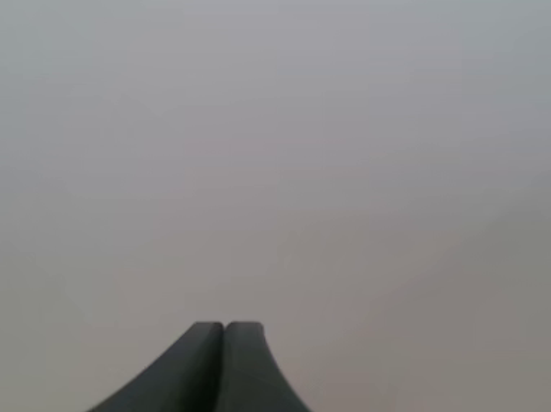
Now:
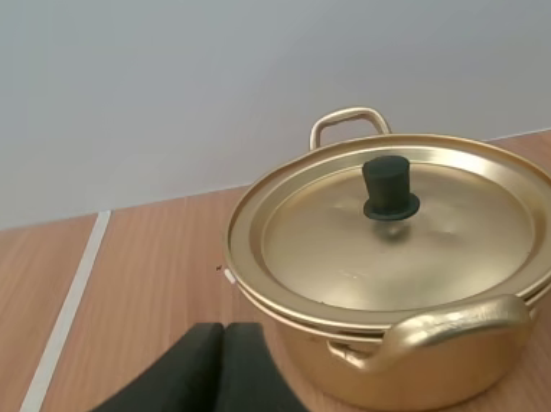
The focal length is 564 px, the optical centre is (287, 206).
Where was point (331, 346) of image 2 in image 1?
out of view
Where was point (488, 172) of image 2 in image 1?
out of view
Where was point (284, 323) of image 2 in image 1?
out of view
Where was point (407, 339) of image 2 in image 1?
out of view
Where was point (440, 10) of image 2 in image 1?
out of view
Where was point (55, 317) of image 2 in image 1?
out of view
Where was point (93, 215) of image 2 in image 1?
out of view
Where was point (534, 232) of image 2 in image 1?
out of view
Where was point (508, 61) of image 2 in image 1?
out of view
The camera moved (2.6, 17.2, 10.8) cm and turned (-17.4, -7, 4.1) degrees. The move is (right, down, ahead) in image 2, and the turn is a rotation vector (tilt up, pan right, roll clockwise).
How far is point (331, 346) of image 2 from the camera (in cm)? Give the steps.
In image 1: out of view, so can't triangulate
Depth by eye ≈ 23.1 cm
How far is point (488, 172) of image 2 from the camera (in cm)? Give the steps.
In image 1: out of view, so can't triangulate
Depth by eye ≈ 30.7 cm
